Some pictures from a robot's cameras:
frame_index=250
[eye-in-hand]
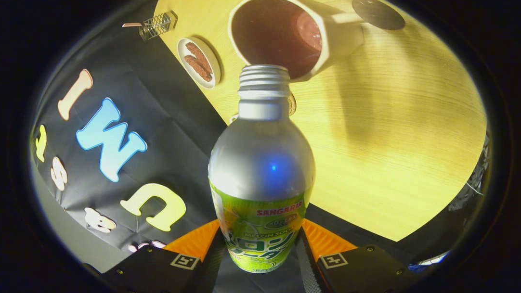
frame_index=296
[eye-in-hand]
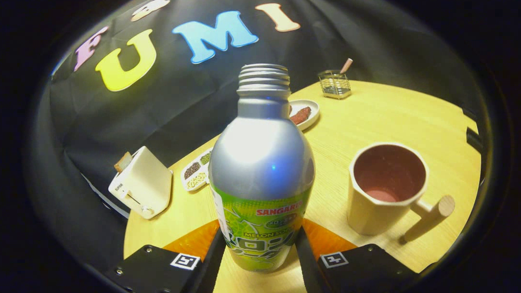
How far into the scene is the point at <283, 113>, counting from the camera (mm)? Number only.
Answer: 82
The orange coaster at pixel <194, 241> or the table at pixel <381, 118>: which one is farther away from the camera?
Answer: table
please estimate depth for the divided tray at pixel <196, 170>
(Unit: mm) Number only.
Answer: 404
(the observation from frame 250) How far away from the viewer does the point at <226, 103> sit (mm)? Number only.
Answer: 499
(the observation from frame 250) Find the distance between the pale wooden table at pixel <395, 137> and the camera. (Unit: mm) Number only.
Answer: 166
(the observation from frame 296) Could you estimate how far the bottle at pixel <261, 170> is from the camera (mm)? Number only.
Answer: 70
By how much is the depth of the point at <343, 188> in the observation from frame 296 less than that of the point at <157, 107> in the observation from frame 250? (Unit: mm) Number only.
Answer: 338
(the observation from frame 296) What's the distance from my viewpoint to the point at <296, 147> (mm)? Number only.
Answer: 78
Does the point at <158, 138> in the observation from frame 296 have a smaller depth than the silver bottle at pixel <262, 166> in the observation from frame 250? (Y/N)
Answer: N.
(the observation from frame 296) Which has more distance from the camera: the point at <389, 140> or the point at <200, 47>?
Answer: point at <200, 47>
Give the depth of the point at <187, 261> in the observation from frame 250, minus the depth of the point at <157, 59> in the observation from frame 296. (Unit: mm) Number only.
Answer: -382
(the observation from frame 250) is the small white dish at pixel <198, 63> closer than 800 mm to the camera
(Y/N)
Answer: Y.
